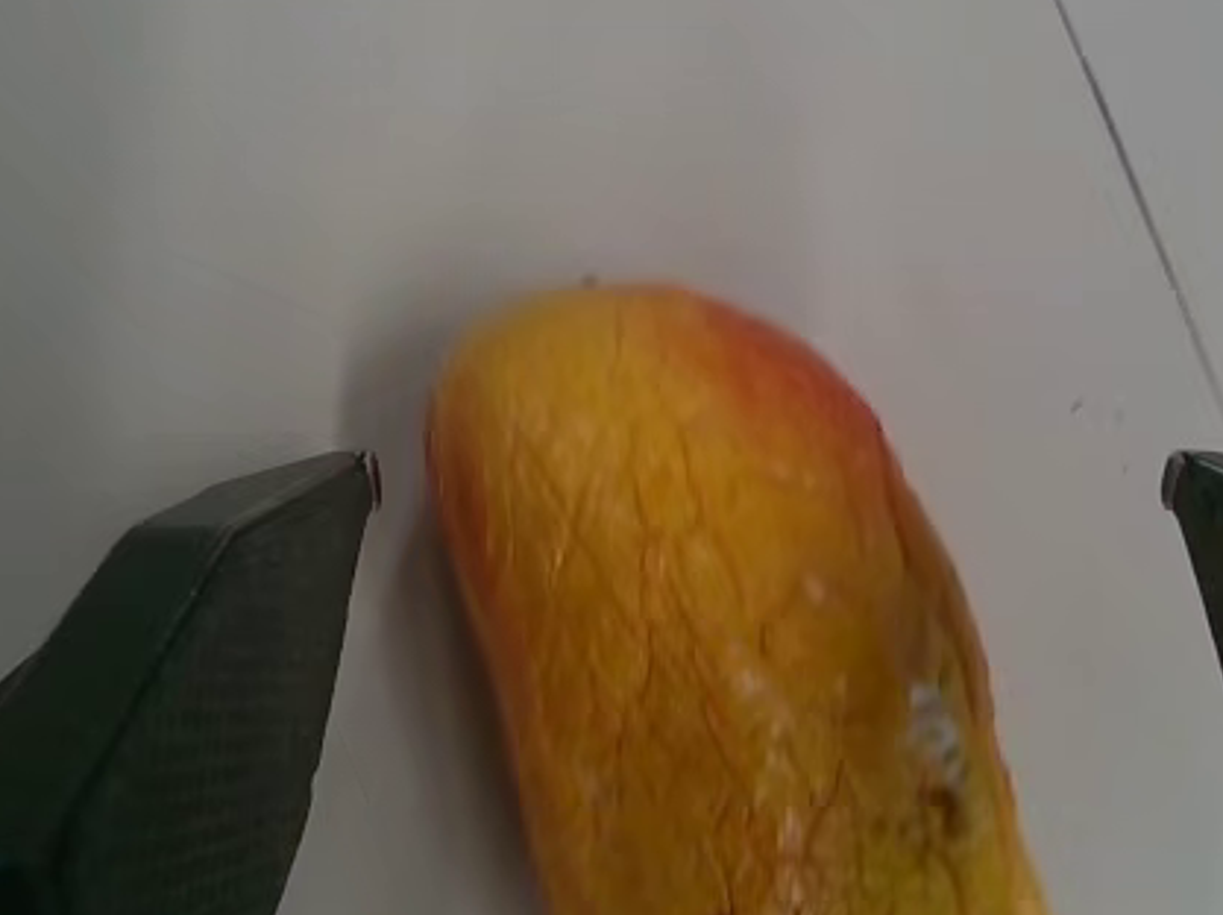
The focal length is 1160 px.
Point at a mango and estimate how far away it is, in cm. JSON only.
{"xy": [717, 602], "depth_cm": 9.2}
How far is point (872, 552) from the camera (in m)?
0.099
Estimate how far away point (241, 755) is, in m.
0.072
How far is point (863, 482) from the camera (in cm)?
10.3
